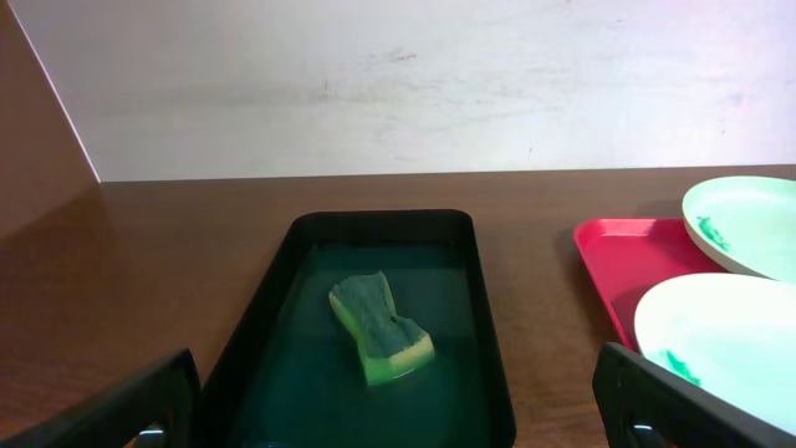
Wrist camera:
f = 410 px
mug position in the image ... No mug in this image.
the sponge at <379, 326> left/right of gripper ... Left.
